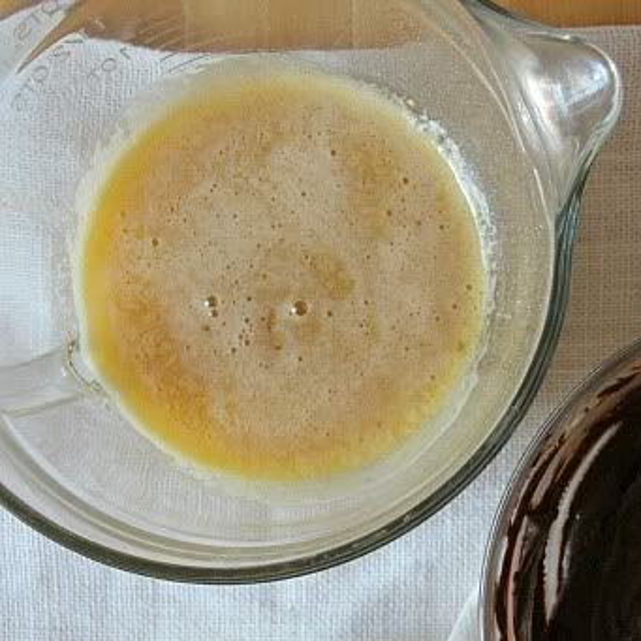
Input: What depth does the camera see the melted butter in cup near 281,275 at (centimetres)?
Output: 61.1
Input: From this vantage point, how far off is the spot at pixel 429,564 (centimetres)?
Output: 65.8
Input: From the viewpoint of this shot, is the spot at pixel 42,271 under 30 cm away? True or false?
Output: False
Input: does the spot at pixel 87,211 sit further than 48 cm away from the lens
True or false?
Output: True
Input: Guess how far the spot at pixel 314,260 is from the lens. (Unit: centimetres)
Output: 61.1
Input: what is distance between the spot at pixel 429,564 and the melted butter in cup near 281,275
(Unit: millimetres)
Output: 105
